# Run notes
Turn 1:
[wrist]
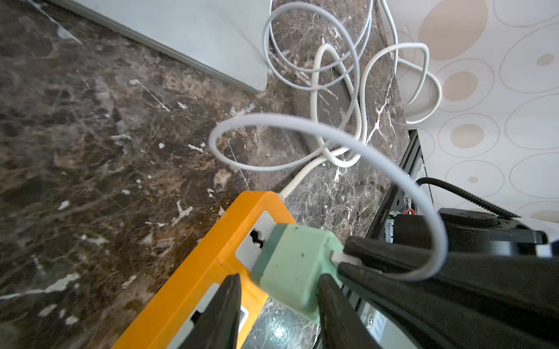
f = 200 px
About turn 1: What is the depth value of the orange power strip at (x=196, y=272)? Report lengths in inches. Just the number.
4.3
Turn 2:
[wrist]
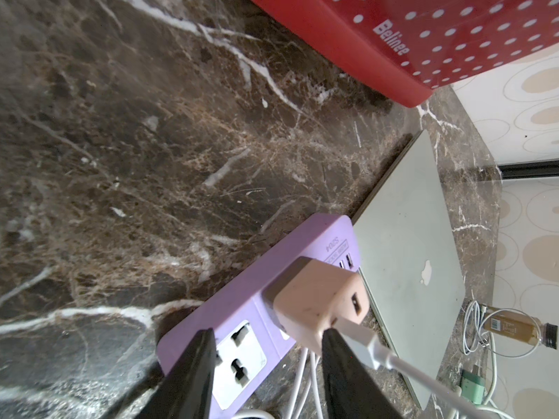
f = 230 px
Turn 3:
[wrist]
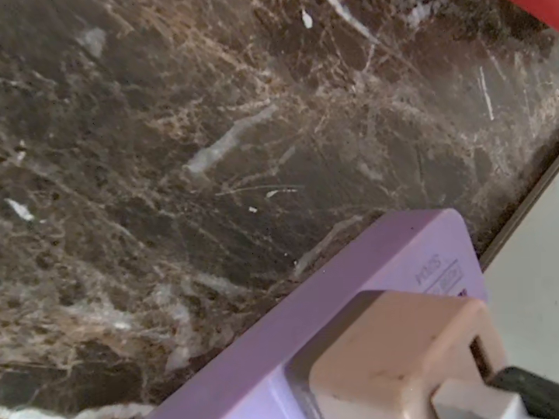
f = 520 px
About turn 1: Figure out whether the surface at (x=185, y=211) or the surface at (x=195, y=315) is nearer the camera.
surface at (x=195, y=315)
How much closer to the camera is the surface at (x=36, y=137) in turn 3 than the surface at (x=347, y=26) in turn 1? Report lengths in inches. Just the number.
6.1
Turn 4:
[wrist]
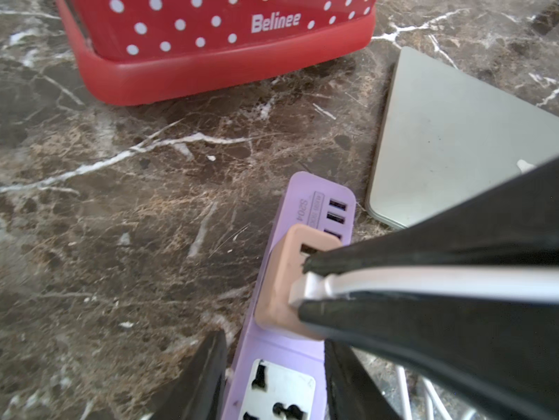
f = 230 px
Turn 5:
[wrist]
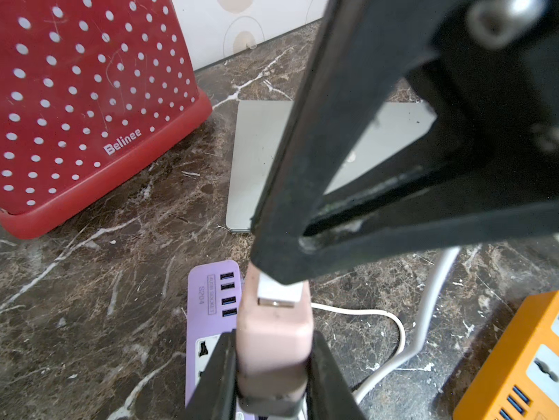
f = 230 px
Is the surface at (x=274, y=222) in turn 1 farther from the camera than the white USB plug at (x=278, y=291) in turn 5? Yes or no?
yes
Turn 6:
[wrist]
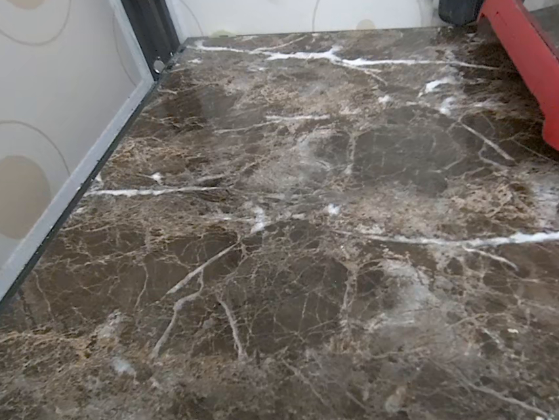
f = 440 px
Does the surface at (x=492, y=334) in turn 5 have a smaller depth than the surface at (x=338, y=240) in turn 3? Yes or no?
no
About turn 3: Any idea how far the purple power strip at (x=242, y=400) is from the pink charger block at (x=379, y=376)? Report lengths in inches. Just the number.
1.6
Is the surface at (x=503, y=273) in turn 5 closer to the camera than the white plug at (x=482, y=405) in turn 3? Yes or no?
no
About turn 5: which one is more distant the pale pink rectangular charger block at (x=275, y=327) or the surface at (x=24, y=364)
surface at (x=24, y=364)
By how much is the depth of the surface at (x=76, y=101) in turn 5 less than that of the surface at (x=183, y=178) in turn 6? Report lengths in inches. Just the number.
3.5
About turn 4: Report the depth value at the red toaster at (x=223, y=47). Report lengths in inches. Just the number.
6.9
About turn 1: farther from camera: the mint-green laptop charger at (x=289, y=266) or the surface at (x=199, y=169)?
surface at (x=199, y=169)
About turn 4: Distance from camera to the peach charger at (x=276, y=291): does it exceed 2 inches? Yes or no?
yes
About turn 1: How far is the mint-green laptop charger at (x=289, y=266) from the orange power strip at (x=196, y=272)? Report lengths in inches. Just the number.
2.0
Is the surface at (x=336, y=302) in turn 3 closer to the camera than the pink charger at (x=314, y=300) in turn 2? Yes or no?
no
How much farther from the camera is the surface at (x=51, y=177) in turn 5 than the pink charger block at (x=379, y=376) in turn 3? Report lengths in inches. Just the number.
4.1
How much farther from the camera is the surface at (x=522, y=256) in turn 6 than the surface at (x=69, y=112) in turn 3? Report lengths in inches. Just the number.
2.4
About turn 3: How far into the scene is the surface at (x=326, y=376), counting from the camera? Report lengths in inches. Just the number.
5.3
